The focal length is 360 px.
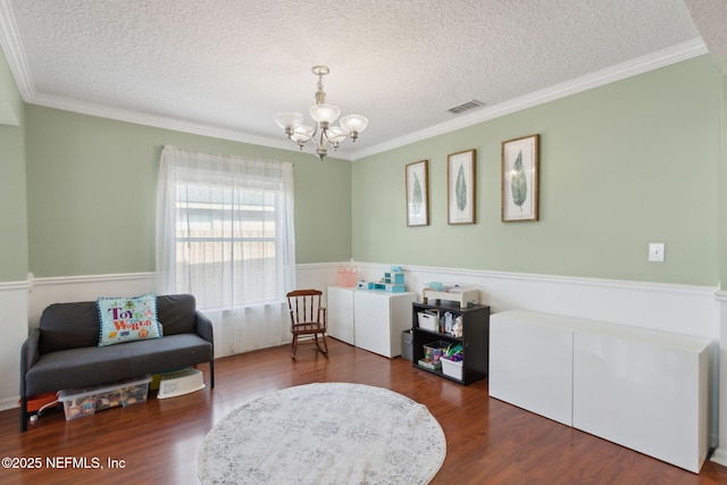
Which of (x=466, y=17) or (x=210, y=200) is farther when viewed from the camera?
(x=210, y=200)

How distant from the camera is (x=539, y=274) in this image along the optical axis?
3227 millimetres

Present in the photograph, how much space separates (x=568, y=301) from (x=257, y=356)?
3292mm

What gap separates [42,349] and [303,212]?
2.94 meters

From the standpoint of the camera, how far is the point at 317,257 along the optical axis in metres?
5.04

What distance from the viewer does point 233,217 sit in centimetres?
422

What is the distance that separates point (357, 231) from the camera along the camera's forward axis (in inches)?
210

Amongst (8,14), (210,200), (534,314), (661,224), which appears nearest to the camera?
(8,14)

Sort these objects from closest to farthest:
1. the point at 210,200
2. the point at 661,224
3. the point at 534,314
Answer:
the point at 661,224, the point at 534,314, the point at 210,200

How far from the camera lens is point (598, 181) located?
286 centimetres

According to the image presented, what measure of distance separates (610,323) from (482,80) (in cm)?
215

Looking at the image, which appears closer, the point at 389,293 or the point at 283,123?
the point at 283,123

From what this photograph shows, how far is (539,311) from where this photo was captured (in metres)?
3.23

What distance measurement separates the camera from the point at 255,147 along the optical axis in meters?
4.49

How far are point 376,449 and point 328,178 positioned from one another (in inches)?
145

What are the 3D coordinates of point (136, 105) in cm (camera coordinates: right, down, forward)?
(-215, -130, 344)

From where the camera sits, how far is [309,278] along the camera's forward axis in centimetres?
497

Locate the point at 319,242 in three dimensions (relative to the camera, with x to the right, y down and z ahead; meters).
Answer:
(-0.61, 0.00, 5.05)

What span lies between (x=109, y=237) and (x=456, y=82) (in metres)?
3.54

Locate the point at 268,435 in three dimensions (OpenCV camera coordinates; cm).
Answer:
(-62, 126, 237)

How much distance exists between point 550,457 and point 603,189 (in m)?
1.97

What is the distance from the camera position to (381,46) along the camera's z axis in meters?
2.41

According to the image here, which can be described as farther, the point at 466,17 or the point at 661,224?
the point at 661,224
